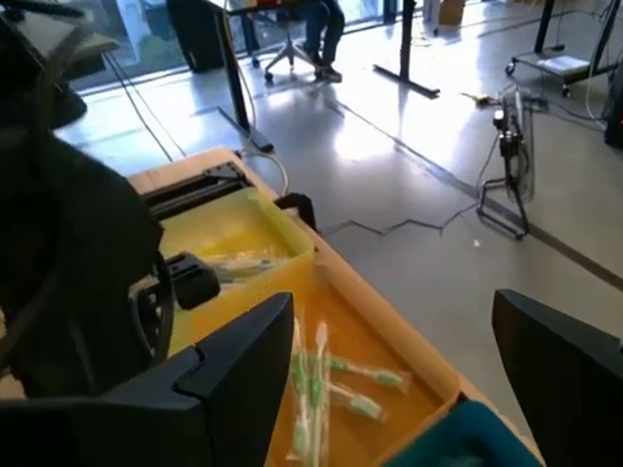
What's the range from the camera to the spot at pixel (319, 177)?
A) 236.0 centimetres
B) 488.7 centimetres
A

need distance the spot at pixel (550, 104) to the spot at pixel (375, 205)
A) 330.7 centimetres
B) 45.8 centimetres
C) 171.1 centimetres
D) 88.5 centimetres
C

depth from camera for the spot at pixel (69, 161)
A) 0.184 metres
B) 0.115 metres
A

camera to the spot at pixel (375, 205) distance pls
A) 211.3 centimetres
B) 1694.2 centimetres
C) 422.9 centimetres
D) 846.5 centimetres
A

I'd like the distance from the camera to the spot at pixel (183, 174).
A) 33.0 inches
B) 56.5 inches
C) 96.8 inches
A

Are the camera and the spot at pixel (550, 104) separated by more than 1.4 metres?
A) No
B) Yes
B

